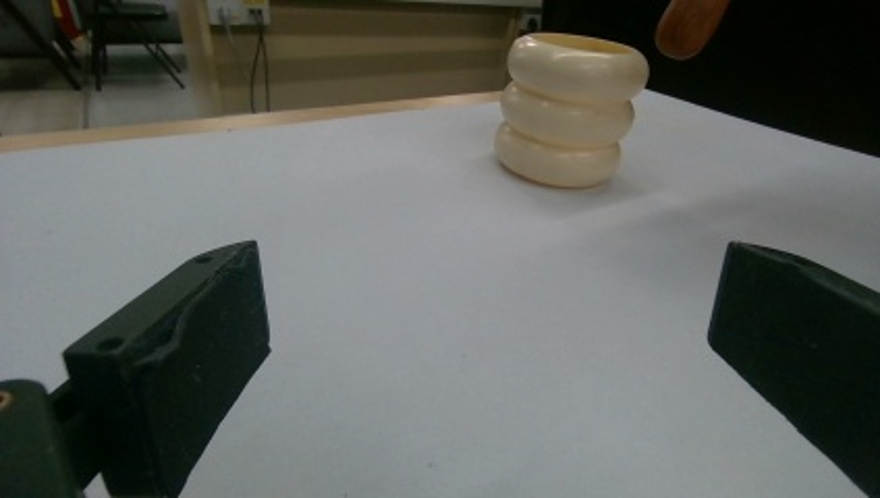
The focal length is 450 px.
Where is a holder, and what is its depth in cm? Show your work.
Location: (569, 108)
Edges: (500, 98), (631, 123)
Apparent size = √((631 - 500)² + (123 - 98)²) = 133 px
True size ≈ 9.9 cm
Distance = focal length · true size / apparent size = 450 · 9.9 / 133 = 33.5 cm
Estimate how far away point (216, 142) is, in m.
0.373
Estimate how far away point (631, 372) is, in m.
0.200
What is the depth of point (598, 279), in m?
0.258
